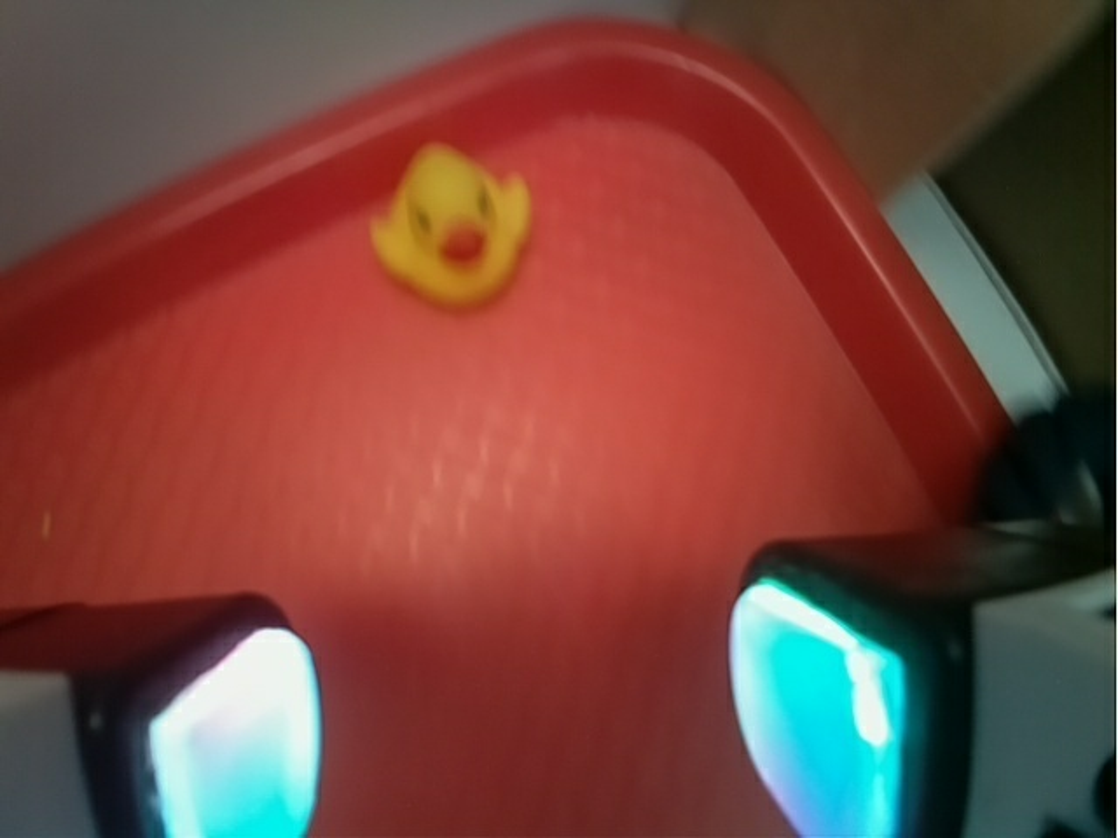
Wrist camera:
**Find the distance between the red tray and the camera. Round it.**
0.13 metres

**What does the yellow duck measure across? Round it.**
0.03 metres

**From the camera, how far is the yellow duck? Round it.**
0.12 metres

